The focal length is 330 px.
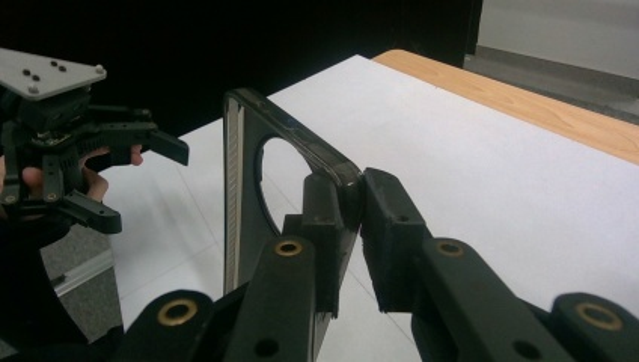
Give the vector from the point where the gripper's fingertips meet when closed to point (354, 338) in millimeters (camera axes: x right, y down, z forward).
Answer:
(20, 120, 148)

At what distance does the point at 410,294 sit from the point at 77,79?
11.44 inches

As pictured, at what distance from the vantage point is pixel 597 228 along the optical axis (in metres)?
0.290

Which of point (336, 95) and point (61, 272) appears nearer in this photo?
point (336, 95)

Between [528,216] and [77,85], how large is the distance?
40.6 centimetres

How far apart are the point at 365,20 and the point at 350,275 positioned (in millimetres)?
1228

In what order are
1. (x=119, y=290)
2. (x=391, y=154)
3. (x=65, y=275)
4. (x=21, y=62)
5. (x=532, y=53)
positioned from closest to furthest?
(x=21, y=62) < (x=119, y=290) < (x=391, y=154) < (x=65, y=275) < (x=532, y=53)

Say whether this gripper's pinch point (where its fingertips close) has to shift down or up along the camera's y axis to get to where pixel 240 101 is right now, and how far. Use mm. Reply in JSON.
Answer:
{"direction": "up", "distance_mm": 41}

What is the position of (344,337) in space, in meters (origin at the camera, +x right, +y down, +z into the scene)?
(0.021, 0.126, 0.263)

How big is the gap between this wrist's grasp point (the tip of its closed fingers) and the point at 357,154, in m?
0.316

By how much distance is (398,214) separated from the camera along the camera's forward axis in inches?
3.07

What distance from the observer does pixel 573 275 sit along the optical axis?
26.5cm

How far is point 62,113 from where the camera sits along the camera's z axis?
0.834 ft

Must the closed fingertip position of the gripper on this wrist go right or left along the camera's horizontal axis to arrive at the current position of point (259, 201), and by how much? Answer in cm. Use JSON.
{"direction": "left", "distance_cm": 3.8}

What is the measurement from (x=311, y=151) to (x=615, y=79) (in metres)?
1.813

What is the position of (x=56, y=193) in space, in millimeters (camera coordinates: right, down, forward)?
(-190, 10, 235)

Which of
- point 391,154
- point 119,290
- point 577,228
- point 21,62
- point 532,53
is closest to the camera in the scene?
point 21,62

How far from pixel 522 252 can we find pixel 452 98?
262 millimetres

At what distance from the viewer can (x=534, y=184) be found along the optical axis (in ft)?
1.106

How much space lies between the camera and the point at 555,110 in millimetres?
447

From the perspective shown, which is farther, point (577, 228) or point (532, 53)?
point (532, 53)

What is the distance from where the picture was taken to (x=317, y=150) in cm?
10.9

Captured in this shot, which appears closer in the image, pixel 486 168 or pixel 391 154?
pixel 486 168

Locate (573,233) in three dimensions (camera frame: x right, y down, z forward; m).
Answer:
(0.228, 0.047, 0.291)

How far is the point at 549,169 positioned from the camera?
0.347 metres

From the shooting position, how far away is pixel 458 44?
132.0 centimetres

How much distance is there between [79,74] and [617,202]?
0.481 metres
